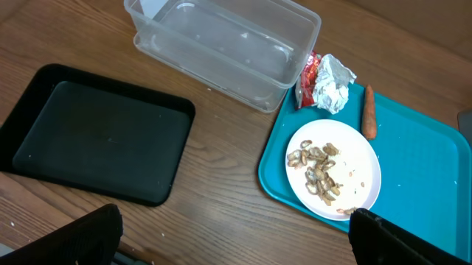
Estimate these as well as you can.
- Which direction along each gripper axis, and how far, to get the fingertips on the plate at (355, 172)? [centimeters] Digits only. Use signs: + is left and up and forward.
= (-22.3, -19.2, 30.1)
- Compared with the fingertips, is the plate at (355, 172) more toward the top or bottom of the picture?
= top
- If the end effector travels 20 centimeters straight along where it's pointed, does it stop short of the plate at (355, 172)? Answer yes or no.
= yes
